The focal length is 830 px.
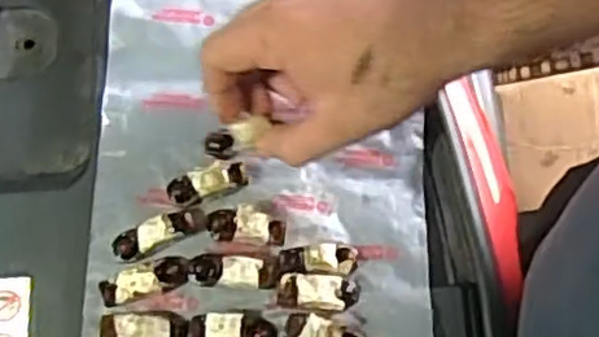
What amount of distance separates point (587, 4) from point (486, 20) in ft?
0.144

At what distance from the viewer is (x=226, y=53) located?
0.389 m

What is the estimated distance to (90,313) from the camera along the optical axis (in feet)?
1.426

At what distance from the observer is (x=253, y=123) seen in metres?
0.428

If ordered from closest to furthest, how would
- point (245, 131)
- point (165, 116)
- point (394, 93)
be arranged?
point (394, 93), point (245, 131), point (165, 116)

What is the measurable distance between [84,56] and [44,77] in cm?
2.8

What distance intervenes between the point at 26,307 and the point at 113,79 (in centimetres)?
13.2

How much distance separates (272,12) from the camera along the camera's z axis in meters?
0.377

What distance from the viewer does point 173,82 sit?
1.574ft

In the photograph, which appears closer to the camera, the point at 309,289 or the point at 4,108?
the point at 309,289

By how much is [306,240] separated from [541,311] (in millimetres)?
143

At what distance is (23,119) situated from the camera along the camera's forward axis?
49.1cm

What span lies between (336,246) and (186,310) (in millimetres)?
87

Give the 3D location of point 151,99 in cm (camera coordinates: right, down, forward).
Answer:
(-8.5, -4.0, 47.6)

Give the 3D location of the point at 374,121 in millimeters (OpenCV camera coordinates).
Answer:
(35, -22, 382)

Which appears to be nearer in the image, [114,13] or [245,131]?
[245,131]

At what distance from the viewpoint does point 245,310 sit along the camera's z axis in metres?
0.447

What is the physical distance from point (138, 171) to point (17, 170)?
0.074m

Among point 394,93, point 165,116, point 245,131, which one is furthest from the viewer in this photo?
point 165,116

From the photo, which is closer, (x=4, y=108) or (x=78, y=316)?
(x=78, y=316)

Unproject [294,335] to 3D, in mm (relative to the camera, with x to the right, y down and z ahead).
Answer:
(-2, 87, 437)

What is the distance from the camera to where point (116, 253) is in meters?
0.445

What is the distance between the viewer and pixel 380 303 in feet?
1.487
